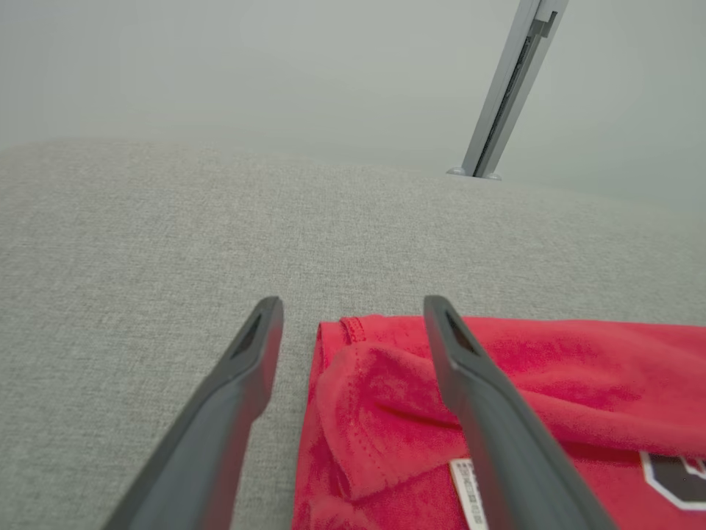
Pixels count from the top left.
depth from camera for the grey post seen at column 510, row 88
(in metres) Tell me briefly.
0.626 m or so.

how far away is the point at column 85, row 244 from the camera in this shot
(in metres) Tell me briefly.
0.209 m, roughly.

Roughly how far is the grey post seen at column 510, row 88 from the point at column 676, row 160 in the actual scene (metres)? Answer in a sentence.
They're about 0.381 m apart.

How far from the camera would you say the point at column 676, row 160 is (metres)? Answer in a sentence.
It's about 0.672 m away.

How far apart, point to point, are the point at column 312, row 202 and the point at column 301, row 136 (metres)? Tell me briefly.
approx 0.439 m

